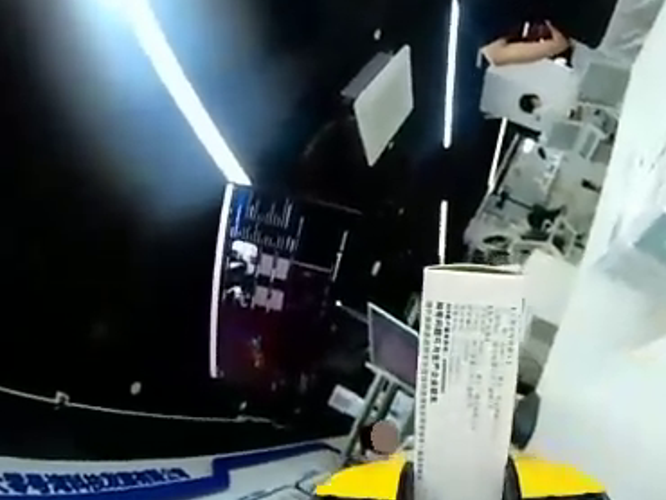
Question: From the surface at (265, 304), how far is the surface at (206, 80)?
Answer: 1.75 m

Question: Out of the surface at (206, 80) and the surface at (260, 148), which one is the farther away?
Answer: the surface at (260, 148)

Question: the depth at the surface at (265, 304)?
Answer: 1.01 m

